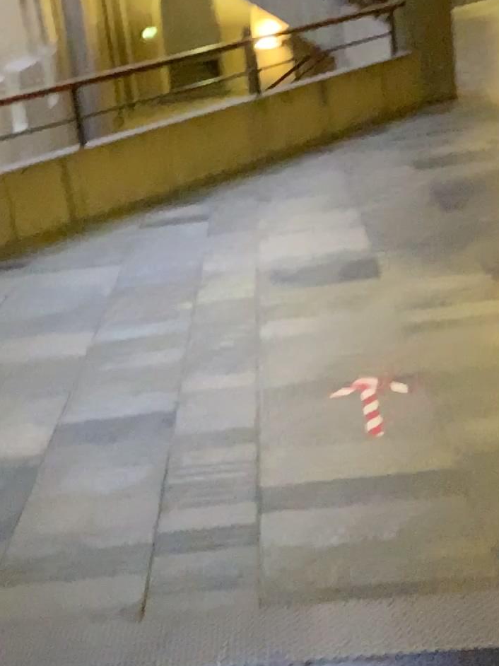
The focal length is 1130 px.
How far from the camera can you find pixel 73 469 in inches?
150

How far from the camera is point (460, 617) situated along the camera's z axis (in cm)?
272

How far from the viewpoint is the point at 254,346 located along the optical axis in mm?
4651

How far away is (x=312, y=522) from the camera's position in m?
3.27

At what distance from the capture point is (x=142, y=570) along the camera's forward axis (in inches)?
123

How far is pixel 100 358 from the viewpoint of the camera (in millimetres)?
4781

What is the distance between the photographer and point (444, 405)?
3.95 m

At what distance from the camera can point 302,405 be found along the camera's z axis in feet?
13.3
